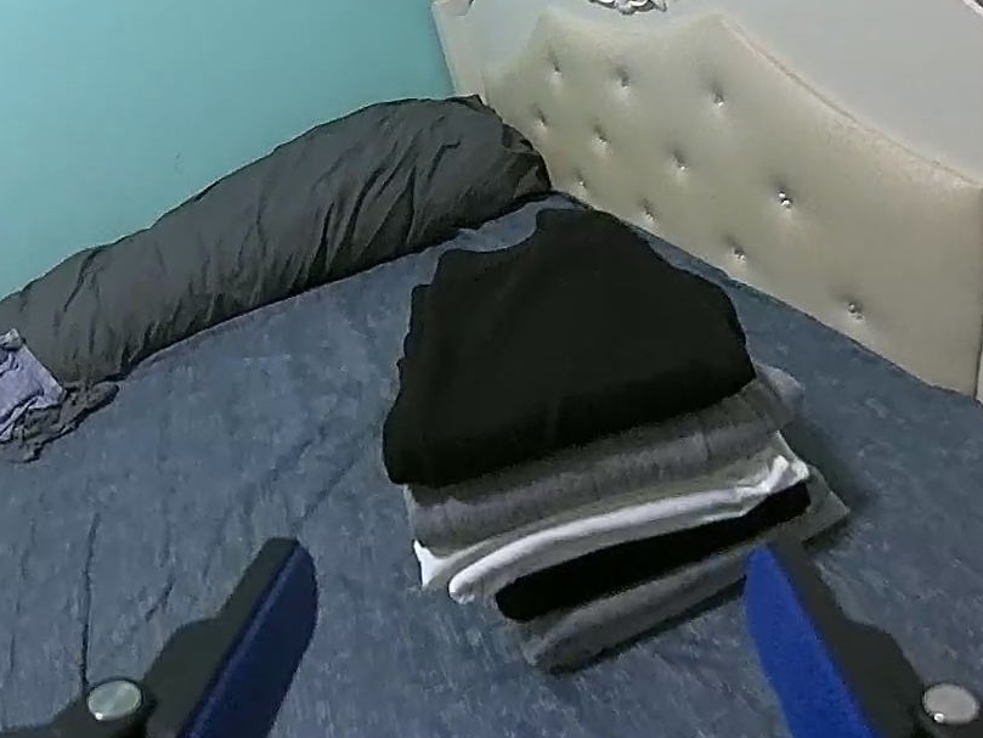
1. I'm about to grab the black top garment near (543, 344). How wide is it? (in centimetres) Roughly is fine.
21cm.
2. Which of the two, the black top garment near (543, 344) or the beige tufted headboard near (746, 65), is further from the camera?
The beige tufted headboard.
3. Measure how far the beige tufted headboard near (746, 65) and the black top garment near (543, 344) are from each other. (in centimetres) Roughly is fine.
45cm.
